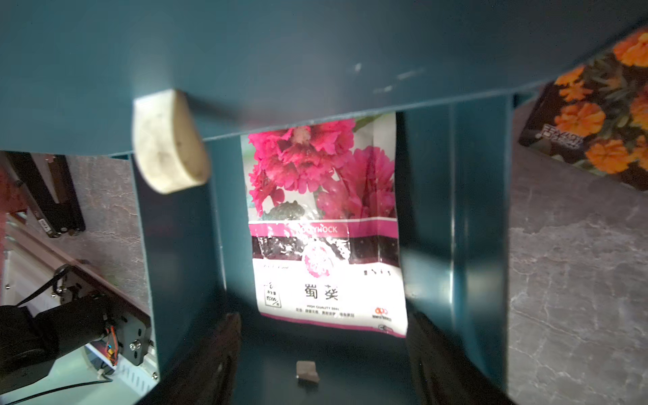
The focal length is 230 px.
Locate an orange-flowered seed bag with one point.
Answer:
(596, 122)

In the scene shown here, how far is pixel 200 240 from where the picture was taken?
17.4 centimetres

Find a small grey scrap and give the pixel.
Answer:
(308,372)

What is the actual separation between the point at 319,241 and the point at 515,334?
0.19 meters

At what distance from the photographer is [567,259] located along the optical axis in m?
0.18

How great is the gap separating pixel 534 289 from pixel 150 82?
0.27m

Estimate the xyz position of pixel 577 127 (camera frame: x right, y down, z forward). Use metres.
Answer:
(0.197, -0.050, 0.173)

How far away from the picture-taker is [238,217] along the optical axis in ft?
0.59

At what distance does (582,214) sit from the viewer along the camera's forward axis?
0.581 feet

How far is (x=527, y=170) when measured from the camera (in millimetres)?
187

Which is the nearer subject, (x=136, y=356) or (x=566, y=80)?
(x=566, y=80)

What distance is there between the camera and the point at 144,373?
0.33 m

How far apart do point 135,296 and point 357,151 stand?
40.1 centimetres

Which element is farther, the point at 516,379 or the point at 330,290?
the point at 516,379

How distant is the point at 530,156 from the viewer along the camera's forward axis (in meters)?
0.18

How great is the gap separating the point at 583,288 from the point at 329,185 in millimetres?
217

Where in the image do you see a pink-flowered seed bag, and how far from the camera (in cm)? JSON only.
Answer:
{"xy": [326, 228], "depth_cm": 15.2}

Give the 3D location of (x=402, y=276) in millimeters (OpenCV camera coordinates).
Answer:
(51, 45, 140)

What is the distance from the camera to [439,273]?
0.469 feet

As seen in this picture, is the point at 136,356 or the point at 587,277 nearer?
the point at 587,277
